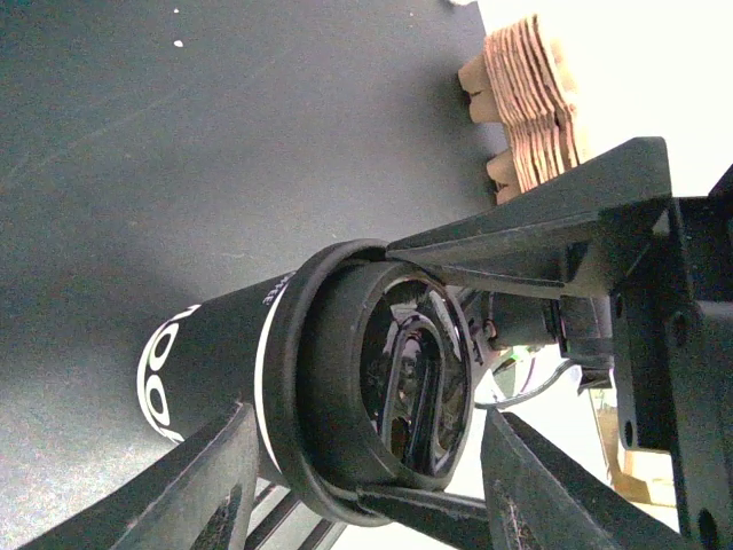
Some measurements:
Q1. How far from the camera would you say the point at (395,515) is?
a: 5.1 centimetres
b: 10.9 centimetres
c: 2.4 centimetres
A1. b

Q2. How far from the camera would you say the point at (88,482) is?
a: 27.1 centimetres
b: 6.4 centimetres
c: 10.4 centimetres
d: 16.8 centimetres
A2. d

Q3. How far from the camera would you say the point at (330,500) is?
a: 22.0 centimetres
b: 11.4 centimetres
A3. b

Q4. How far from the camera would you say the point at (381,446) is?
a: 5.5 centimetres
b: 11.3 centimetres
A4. b

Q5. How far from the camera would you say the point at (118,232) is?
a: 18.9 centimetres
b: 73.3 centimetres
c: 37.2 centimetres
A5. a

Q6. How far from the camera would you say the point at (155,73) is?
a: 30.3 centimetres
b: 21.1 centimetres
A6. b

